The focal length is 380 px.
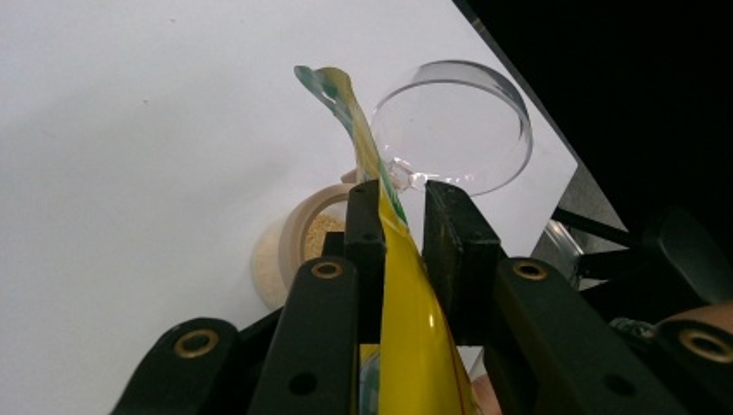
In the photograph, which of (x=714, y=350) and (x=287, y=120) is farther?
(x=287, y=120)

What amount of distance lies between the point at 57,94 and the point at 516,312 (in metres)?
0.29

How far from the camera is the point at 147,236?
0.800ft

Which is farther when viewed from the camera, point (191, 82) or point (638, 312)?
point (638, 312)

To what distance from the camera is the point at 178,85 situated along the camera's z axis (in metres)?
0.27

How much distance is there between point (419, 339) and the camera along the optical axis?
76 mm

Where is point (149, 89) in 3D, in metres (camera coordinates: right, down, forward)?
(-0.153, -0.084, 0.263)

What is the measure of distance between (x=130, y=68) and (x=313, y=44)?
14.7 centimetres

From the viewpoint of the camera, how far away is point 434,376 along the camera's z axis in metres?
0.07

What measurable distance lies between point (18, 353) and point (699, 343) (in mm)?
289

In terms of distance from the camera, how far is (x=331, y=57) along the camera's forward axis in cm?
34.0

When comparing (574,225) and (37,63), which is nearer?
(37,63)

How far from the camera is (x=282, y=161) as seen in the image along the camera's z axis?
298 mm

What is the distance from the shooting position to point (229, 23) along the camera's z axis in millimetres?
301

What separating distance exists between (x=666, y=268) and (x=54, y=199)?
1.686 feet

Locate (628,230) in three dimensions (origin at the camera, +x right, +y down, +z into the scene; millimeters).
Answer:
(989, 87, 1408)

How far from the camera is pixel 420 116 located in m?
0.19
